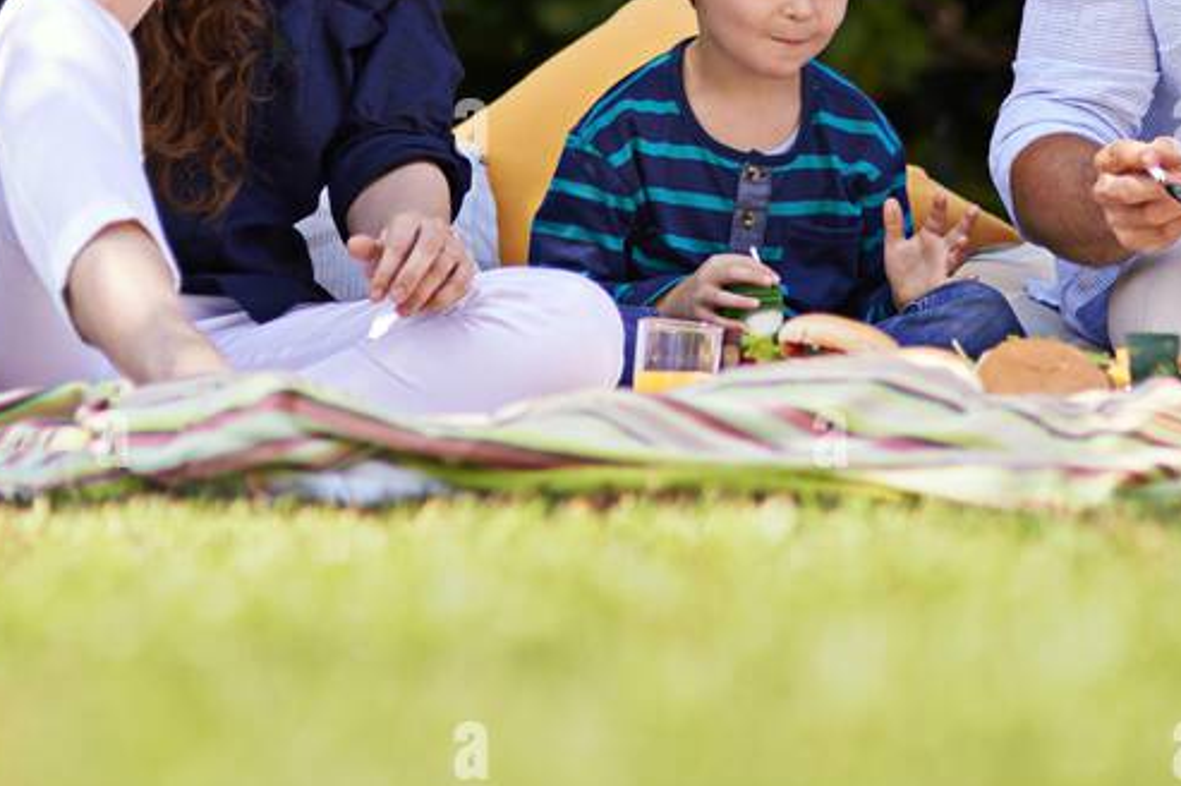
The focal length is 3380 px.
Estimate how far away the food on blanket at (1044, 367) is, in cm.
452.7
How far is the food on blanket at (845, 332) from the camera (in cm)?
453.9
